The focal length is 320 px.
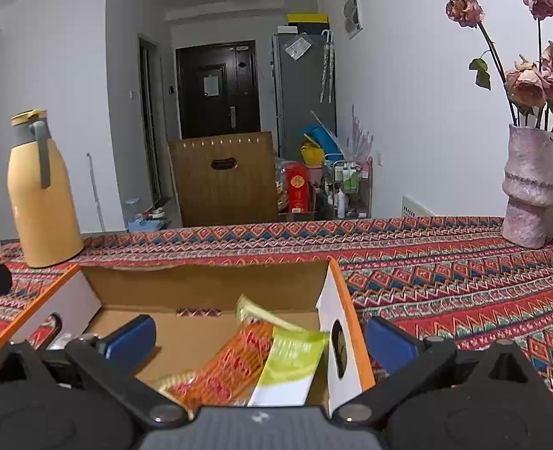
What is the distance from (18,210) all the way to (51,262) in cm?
12.6

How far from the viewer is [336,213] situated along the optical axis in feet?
6.964

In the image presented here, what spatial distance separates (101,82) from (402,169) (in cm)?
246.3

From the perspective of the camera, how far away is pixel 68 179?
21.96 inches

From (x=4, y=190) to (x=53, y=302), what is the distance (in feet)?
11.202

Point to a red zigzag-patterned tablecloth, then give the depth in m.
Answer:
(456, 276), 0.437 m

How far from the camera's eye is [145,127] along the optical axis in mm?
3376

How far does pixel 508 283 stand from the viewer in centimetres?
40.1

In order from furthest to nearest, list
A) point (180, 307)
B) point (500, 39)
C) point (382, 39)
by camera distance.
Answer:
point (382, 39) > point (500, 39) > point (180, 307)

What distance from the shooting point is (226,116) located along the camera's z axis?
15.212ft

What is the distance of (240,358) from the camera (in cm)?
27.3

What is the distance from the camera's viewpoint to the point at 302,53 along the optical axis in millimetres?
2735

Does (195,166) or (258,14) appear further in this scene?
(258,14)

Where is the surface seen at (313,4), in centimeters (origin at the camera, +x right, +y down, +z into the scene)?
(45.6, -255.2, 309.0)

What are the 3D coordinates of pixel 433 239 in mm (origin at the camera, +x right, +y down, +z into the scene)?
(306, 26, 576)

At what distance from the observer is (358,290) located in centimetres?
42.4

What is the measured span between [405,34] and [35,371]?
1.646m

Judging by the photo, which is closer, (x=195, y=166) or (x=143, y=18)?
(x=195, y=166)

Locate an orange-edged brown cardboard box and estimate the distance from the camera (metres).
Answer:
(213, 289), 0.374 metres
